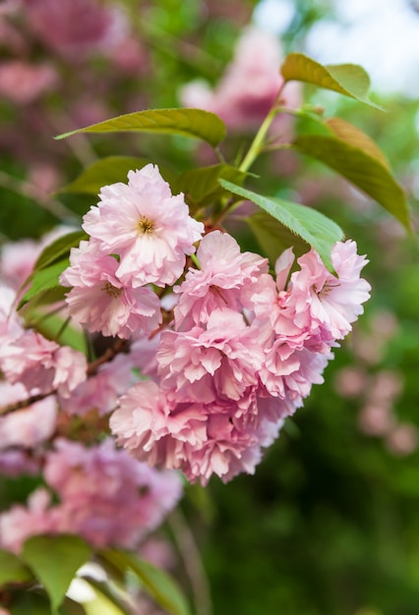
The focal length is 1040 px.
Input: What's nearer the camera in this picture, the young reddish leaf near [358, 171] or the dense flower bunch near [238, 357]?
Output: The dense flower bunch
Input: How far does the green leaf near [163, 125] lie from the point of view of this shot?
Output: 38.3 centimetres
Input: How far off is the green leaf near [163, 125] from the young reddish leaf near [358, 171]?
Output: 9.2 centimetres
